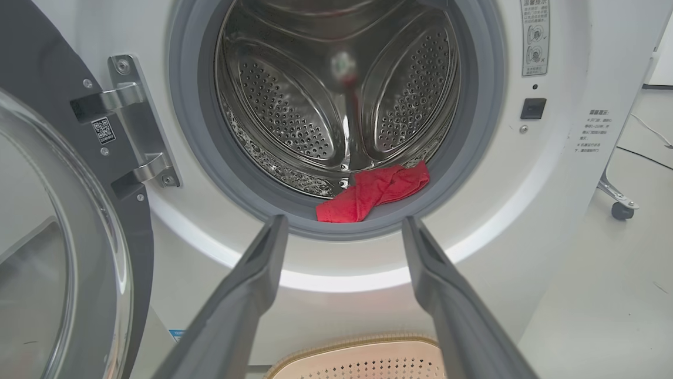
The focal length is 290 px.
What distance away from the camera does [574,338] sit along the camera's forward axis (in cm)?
53.2

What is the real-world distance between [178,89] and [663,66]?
1.211 m

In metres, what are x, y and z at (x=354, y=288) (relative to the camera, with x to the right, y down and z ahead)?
(0.022, 0.120, 0.340)

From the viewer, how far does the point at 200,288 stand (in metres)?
0.356

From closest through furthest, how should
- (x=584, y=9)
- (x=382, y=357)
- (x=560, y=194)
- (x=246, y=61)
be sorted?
(x=584, y=9)
(x=560, y=194)
(x=382, y=357)
(x=246, y=61)

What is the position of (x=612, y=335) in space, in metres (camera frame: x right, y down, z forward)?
(0.587, 0.312, 0.545)

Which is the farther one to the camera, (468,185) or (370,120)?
(370,120)

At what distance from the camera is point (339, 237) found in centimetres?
31.9

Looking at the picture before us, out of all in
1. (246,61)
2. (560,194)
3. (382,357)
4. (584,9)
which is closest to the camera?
(584,9)

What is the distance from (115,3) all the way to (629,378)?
3.017 ft

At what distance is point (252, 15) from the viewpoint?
504 millimetres

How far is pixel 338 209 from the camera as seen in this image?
33.1 centimetres

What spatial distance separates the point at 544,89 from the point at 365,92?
14.30 inches

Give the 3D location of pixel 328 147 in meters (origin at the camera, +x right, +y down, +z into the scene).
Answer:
(-0.016, -0.090, 0.626)

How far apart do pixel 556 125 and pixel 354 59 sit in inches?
14.71

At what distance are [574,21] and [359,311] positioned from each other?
1.209 feet

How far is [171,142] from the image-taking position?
29.2 centimetres

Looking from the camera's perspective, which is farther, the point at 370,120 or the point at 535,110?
the point at 370,120

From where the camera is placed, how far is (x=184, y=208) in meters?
0.322

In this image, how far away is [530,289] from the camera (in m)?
0.344

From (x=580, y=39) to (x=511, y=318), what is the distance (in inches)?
13.81

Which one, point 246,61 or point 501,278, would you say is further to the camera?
point 246,61

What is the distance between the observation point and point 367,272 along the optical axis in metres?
0.345
